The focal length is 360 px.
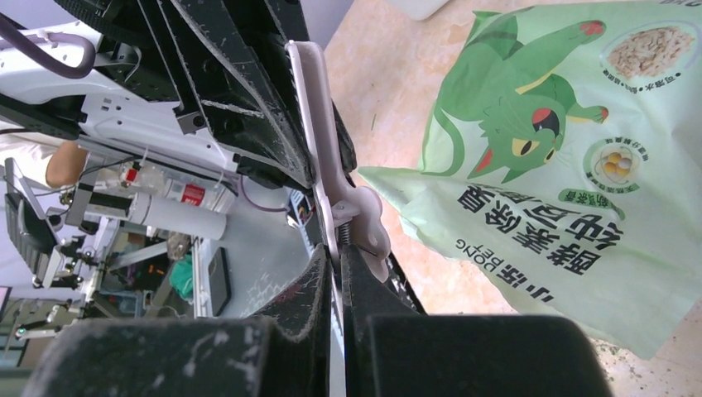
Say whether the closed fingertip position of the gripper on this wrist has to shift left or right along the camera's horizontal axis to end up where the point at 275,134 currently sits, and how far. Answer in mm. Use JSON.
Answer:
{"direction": "left", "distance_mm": 27}

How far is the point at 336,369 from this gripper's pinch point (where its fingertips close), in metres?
0.046

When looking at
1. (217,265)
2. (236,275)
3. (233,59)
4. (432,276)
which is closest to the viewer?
(233,59)

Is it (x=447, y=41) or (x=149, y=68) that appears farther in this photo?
(x=447, y=41)

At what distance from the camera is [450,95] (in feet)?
1.209

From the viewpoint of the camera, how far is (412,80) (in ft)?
1.633

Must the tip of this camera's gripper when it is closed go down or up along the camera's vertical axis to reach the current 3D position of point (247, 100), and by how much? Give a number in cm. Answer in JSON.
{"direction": "up", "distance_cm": 6.6}

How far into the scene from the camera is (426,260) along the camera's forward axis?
399 millimetres

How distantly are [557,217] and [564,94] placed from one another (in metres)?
0.106

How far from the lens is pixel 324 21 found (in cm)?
73.4

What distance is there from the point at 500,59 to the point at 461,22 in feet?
0.499

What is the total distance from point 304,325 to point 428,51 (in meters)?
0.489

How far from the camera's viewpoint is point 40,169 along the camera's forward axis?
2.199 ft

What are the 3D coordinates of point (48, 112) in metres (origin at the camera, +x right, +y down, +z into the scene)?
(-0.359, -0.105, 0.420)

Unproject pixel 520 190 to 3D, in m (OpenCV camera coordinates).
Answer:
(0.138, -0.008, 0.291)

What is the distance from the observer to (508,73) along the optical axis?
0.326 meters

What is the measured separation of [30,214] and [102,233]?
9.105ft

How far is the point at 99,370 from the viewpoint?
30mm

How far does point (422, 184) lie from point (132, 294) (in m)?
3.822

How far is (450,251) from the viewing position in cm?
25.3

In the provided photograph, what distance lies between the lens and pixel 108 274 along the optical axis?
10.482ft

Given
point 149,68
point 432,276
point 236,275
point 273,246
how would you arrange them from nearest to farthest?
1. point 149,68
2. point 432,276
3. point 273,246
4. point 236,275

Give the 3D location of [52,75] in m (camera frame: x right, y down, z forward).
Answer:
(-0.301, -0.127, 0.357)

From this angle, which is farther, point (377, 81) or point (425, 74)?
point (377, 81)

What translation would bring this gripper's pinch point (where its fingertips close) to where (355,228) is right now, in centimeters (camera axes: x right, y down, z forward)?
(0.6, -0.9, 0.2)

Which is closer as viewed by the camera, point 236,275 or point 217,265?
point 236,275

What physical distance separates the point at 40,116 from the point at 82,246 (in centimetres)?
319.7
